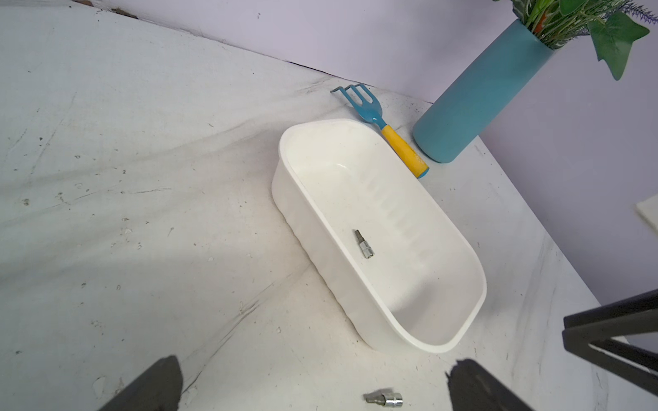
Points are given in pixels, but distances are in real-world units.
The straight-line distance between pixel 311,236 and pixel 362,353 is 0.114 m.
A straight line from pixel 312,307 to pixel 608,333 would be 0.231 m long.
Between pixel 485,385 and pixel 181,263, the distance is 0.228 m.
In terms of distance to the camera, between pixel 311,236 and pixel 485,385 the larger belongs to pixel 311,236.
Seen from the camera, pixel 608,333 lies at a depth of 0.215 m.
